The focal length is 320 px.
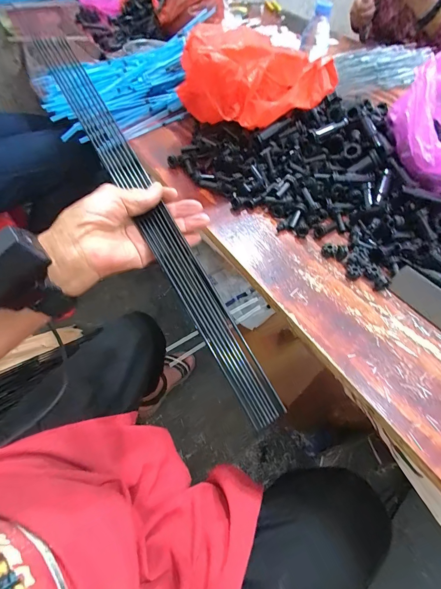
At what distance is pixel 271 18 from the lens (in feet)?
3.745

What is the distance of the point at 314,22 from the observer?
2.087 feet

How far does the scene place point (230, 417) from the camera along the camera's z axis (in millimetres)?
973

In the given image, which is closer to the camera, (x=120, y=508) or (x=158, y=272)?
(x=120, y=508)

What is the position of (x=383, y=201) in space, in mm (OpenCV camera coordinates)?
(229, -131, 450)

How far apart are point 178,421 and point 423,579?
74.5 centimetres

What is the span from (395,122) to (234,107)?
250 millimetres

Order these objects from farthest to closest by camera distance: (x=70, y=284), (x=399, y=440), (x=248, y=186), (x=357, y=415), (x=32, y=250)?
(x=357, y=415), (x=248, y=186), (x=399, y=440), (x=70, y=284), (x=32, y=250)

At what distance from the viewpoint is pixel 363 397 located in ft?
1.069

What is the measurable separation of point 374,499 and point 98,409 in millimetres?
388

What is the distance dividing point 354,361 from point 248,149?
0.367 metres

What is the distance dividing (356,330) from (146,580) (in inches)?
13.78

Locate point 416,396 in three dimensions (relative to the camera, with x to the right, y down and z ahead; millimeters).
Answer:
(200, 103, 326)

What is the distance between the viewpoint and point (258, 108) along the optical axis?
0.504 meters

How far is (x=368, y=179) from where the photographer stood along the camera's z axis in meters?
0.481

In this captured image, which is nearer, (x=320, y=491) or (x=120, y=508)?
(x=120, y=508)

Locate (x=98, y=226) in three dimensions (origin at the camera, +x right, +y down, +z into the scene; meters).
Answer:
(-0.105, -0.059, 0.277)

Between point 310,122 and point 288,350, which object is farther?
point 288,350

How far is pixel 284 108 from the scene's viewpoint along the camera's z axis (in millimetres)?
506

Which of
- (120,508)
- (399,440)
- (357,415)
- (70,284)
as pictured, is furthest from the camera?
(357,415)

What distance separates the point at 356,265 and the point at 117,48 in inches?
33.69

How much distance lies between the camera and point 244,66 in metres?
0.468

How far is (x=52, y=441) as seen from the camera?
401 mm
